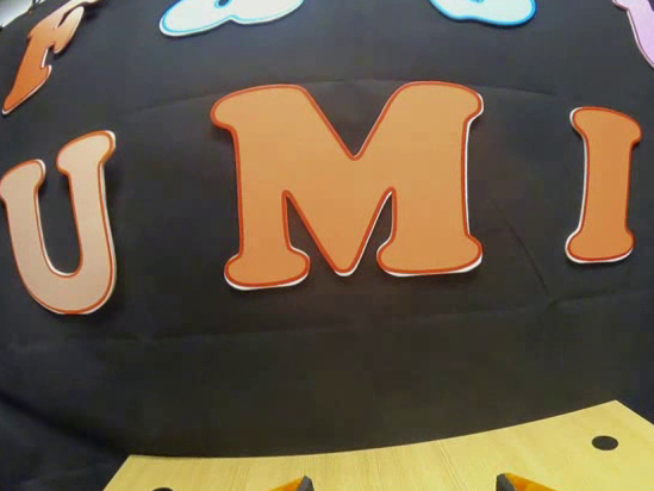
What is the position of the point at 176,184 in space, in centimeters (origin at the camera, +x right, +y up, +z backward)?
(-20.6, 10.1, -49.4)

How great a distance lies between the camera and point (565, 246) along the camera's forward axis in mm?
522

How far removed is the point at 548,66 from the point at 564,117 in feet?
0.33

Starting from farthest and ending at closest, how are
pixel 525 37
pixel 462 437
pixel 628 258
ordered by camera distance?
1. pixel 462 437
2. pixel 628 258
3. pixel 525 37

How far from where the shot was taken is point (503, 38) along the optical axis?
1.523 ft

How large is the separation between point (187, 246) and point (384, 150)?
298 millimetres

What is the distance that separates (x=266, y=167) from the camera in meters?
0.49

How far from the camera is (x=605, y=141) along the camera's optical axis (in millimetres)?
488

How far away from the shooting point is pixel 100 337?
53.9 centimetres

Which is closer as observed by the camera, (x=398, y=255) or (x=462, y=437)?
(x=398, y=255)

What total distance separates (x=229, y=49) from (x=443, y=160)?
35.1 centimetres

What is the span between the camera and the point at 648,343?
562 mm

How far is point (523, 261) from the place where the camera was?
525 millimetres

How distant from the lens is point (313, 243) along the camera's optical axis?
51.2 centimetres

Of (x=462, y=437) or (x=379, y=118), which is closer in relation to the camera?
(x=379, y=118)

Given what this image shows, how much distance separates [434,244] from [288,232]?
19.8cm

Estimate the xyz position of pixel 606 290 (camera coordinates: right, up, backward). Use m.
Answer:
(0.485, -0.068, -0.538)

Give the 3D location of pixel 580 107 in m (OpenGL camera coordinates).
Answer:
(0.378, 0.273, -0.478)

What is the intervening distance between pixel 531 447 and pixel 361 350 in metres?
0.39

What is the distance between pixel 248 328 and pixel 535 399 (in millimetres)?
539

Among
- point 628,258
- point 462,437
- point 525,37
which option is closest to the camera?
point 525,37

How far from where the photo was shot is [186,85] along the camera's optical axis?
18.53 inches

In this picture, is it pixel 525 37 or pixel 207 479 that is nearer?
pixel 525 37
